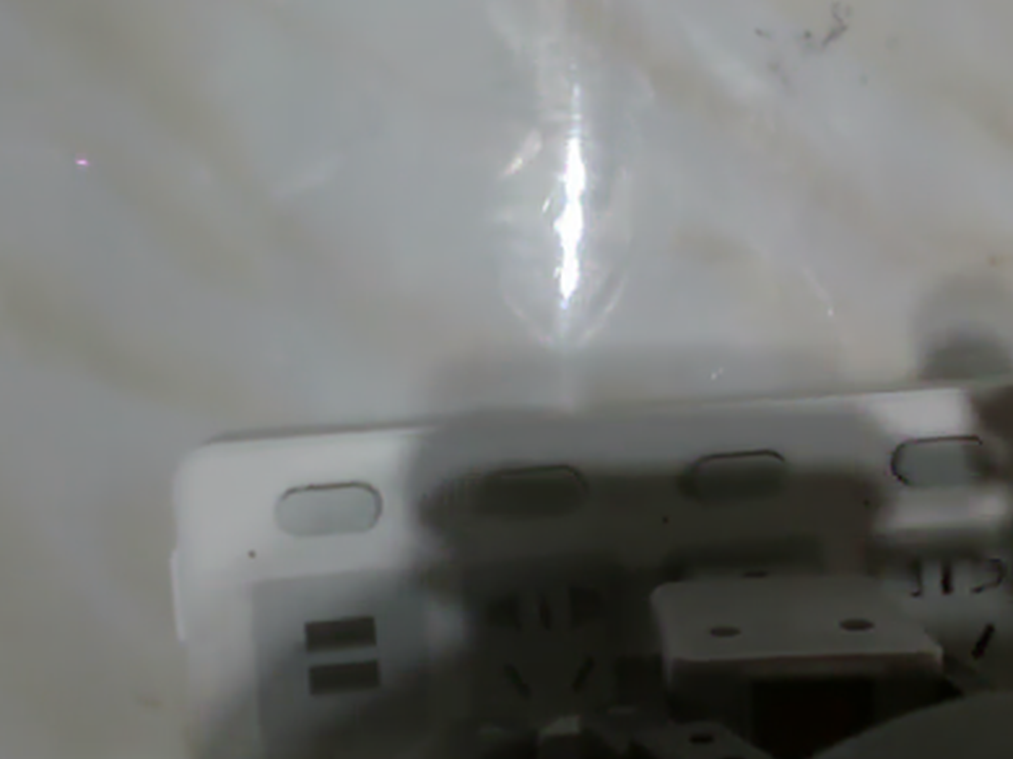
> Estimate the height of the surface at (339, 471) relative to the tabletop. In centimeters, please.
Relative to the tabletop, the height of the surface at (339, 471) is 3.3 centimeters.
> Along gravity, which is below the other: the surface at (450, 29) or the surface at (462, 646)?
Of the surface at (450, 29) and the surface at (462, 646), the surface at (450, 29) is lower.
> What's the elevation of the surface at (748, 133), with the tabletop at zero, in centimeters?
The surface at (748, 133) is 0.0 centimeters above the tabletop.
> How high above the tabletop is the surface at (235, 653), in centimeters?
Measured up from the tabletop, the surface at (235, 653) is at 3.4 centimeters.
